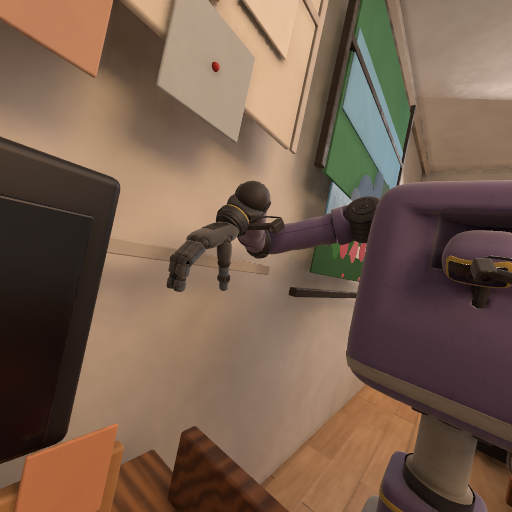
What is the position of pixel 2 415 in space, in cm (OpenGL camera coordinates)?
(-24.6, -15.5, -24.9)

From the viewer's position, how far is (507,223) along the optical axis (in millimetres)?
477

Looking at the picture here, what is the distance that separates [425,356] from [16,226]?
60.6 cm

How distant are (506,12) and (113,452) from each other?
106.68 inches

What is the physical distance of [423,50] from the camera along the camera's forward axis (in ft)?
6.249

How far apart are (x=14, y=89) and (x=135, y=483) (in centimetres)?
74.7

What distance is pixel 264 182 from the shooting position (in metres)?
1.038

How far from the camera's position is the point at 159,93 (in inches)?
25.91

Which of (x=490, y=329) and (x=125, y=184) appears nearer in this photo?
(x=490, y=329)

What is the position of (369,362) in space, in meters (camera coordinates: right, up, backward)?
(0.229, -0.215, -0.518)

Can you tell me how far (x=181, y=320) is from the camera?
0.828 meters

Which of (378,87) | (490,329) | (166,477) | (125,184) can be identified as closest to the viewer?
(490,329)

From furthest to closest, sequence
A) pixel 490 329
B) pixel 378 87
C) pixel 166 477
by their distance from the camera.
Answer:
pixel 378 87, pixel 166 477, pixel 490 329

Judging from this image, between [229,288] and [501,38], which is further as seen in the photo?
[501,38]

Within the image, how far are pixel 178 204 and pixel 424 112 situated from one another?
291.5 centimetres

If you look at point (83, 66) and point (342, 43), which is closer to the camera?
point (83, 66)

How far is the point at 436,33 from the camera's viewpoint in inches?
69.36

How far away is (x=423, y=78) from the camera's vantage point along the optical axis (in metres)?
2.152

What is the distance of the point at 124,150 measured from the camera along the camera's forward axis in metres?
0.616

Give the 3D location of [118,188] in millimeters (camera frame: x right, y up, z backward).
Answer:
(-162, 79, -302)

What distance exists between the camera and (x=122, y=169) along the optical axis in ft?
2.031

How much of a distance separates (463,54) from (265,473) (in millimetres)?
3101

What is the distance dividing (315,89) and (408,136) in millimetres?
1311
